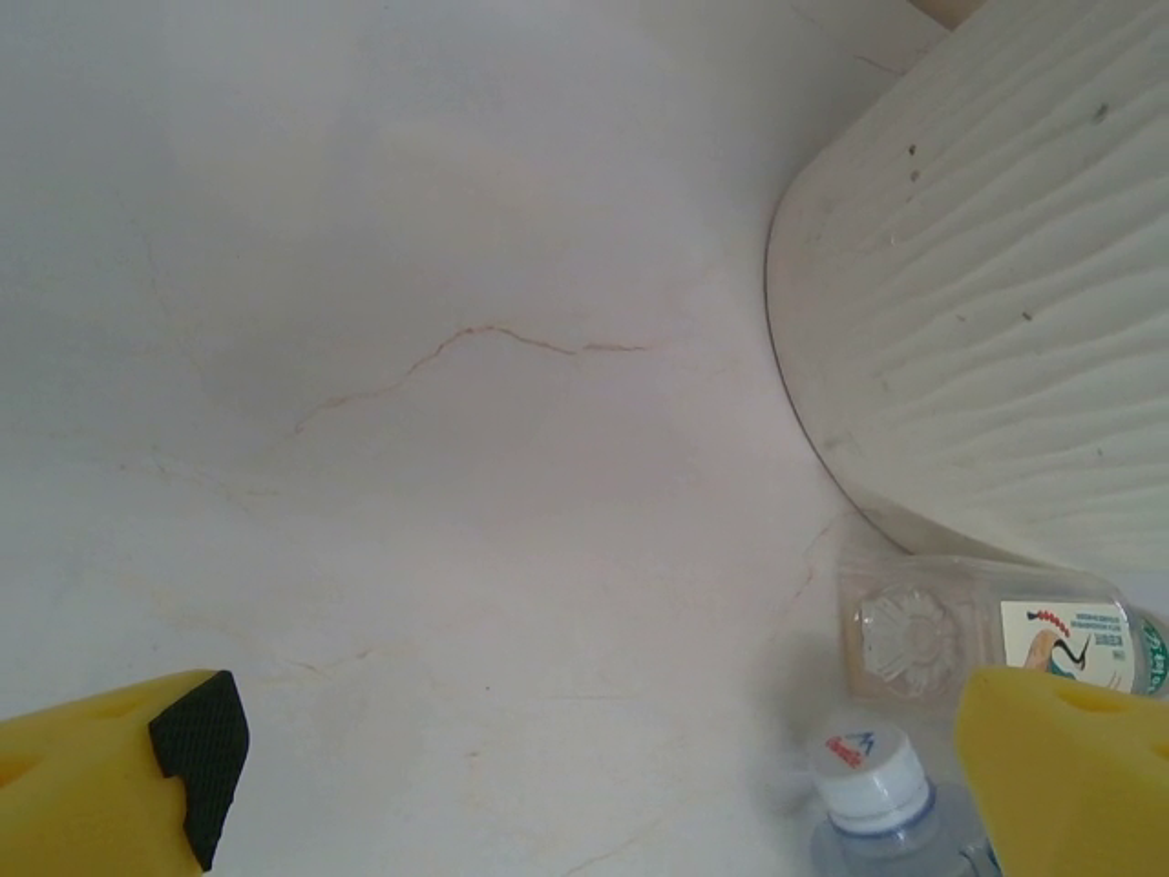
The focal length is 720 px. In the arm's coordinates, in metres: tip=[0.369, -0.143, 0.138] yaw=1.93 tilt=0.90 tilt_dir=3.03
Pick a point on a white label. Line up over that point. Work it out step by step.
White label: pixel (1073, 640)
Where the gripper would land: (380, 691)
Gap right in the image ≈ 0.221 m
Gap up in the image ≈ 0.013 m
Image right, in the arm's axes = (cos(yaw), sin(yaw)) = (cos(1.93), sin(1.93)) = (-0.352, 0.936)
Image up, in the arm's axes = (-sin(yaw), cos(yaw)) = (-0.936, -0.352)
Move = gap right · image right + gap up · image up = 0.221 · (-0.352, 0.936) + 0.013 · (-0.936, -0.352) = (-0.090, 0.202) m
Target = tip + move = (0.369, -0.143) + (-0.090, 0.202) = (0.279, 0.059) m
Distance to move = √((-0.090)² + 0.202²) = 0.221 m
Lined up already (within 0.02 m)? 0.221 ≥ 0.02, so no
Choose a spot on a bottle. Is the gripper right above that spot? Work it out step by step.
Bottle: pixel (895, 823)
Where the gripper would land: (380, 691)
Gap right in the image ≈ 0.155 m
Gap up in the image ≈ -0.041 m
Image right, in the arm's axes = (cos(yaw), sin(yaw)) = (cos(1.93), sin(1.93)) = (-0.352, 0.936)
Image up, in the arm's axes = (-sin(yaw), cos(yaw)) = (-0.936, -0.352)
Move = gap right · image right + gap up · image up = 0.155 · (-0.352, 0.936) + (-0.041) · (-0.936, -0.352) = (-0.016, 0.160) m
Target = tip + move = (0.369, -0.143) + (-0.016, 0.160) = (0.353, 0.017) m
Distance to move = √((-0.016)² + 0.160²) = 0.161 m
Lined up (within 0.02 m)? 0.161 ≥ 0.02, so no
